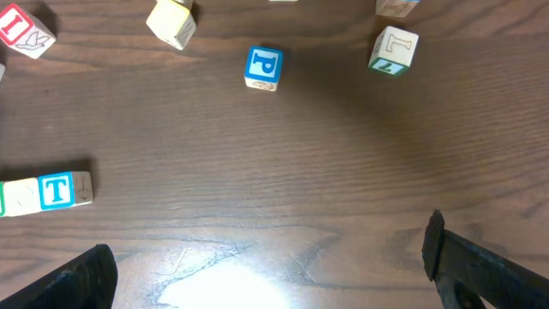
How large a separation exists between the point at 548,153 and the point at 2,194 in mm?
508

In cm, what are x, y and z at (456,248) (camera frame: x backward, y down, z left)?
(-8.4, 2.5, -4.9)

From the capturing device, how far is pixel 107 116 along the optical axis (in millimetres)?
295

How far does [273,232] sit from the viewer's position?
294mm

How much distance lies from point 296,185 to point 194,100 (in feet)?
0.421

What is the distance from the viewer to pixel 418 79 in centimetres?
30.7

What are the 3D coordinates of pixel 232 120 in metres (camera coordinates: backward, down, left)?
(-0.299, -0.033, 0.041)

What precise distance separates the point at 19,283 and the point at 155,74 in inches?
9.38

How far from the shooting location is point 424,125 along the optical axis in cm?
30.5

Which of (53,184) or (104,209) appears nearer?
(53,184)

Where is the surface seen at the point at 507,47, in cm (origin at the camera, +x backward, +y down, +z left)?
(-31.2, -10.7, -23.3)

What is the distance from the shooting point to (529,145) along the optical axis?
0.307 metres

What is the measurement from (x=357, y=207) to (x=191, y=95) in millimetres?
195

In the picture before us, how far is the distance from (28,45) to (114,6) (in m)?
0.086

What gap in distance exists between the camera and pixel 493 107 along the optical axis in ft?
1.011

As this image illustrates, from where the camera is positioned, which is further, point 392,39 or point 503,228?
point 503,228

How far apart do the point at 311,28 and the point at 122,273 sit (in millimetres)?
300

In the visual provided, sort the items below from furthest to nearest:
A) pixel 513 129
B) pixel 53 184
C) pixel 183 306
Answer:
pixel 513 129 > pixel 183 306 > pixel 53 184

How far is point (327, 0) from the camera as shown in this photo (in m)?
0.309

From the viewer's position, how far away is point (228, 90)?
30.0cm

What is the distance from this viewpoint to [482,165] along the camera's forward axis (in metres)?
0.304

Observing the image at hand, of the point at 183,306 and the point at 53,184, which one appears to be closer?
the point at 53,184

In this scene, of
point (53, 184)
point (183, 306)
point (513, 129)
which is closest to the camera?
point (53, 184)
